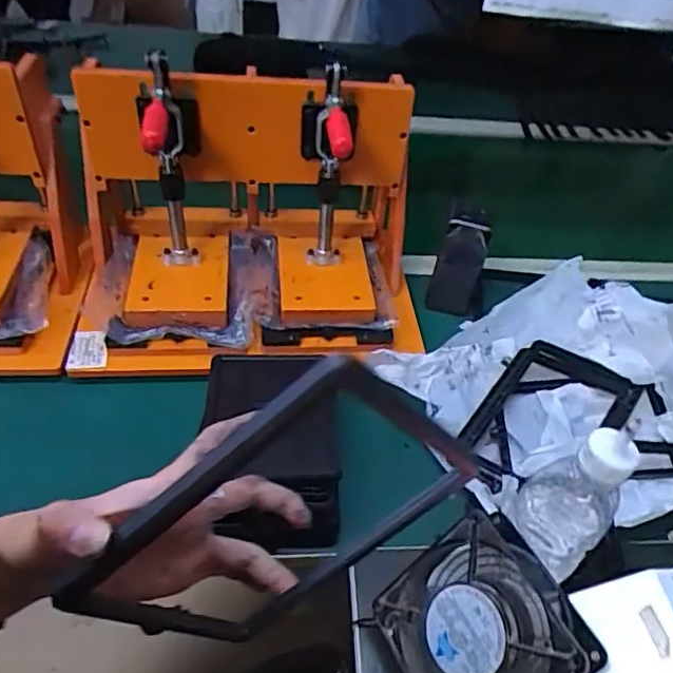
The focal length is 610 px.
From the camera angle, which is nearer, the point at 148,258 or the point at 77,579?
the point at 77,579

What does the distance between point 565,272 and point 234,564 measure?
1.869 ft

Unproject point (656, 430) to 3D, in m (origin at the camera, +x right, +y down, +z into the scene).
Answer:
(0.301, 0.089, 0.559)

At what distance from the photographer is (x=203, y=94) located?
2.017ft

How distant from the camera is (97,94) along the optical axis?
0.599 metres

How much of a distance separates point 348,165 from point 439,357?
233 millimetres

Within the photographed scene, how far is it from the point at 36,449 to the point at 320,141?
17.11 inches

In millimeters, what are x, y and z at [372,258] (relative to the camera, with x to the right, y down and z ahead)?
(46, -96, 759)

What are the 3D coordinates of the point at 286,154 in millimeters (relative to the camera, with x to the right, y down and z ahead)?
(-53, -196, 667)

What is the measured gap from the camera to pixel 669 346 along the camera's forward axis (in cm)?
58.2

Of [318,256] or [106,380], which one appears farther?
[318,256]

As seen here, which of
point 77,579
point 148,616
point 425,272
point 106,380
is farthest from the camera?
point 425,272

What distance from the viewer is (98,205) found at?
2.184 ft

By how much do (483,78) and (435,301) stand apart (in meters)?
0.808

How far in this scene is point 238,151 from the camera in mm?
669

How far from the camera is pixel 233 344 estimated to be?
643 mm

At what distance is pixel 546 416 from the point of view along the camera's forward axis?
61.9 centimetres

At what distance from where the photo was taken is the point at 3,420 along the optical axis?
63.5cm

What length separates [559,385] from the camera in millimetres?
628

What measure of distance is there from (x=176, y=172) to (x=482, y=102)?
97.2 centimetres

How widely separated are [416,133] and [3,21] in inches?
34.63

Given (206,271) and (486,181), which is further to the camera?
(486,181)

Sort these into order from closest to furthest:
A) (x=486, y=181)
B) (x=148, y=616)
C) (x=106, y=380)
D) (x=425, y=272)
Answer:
1. (x=148, y=616)
2. (x=106, y=380)
3. (x=425, y=272)
4. (x=486, y=181)
